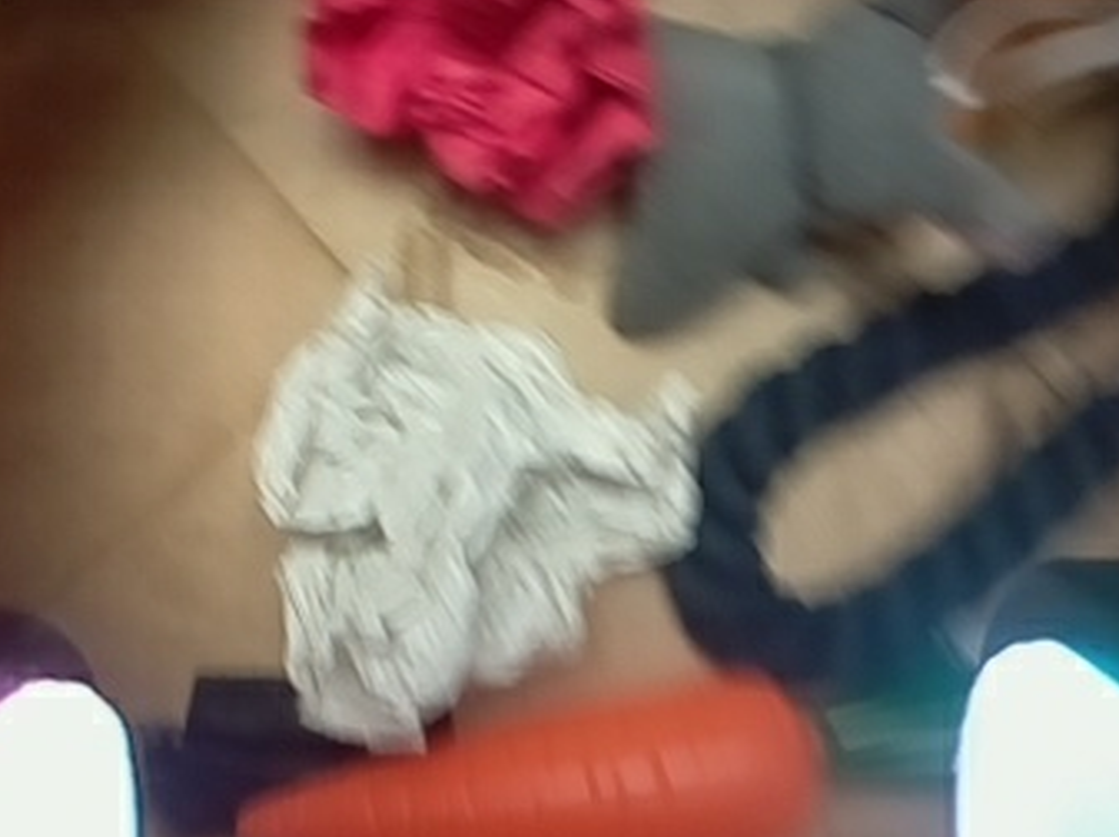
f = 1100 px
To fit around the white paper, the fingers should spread sixty-two millimetres.
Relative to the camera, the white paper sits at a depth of one hundred seventy-eight millimetres.
